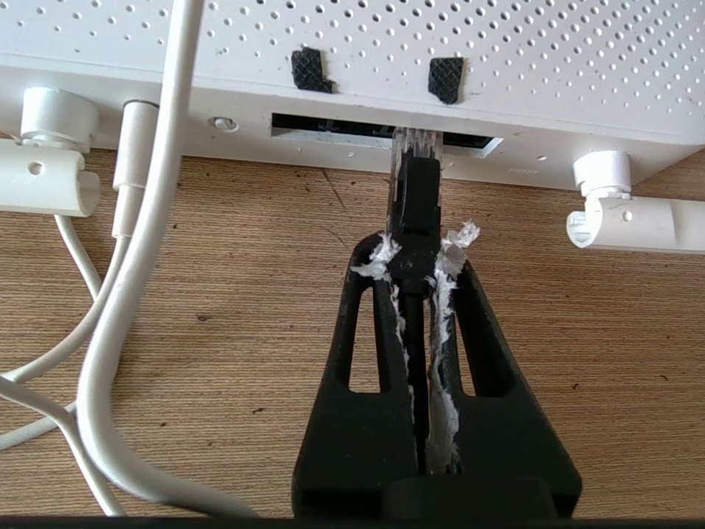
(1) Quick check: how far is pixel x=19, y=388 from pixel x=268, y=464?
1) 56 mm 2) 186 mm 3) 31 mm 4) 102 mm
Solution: 1)
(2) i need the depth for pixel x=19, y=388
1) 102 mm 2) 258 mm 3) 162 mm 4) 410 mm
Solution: 1)
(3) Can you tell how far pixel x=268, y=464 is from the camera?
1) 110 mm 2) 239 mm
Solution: 1)
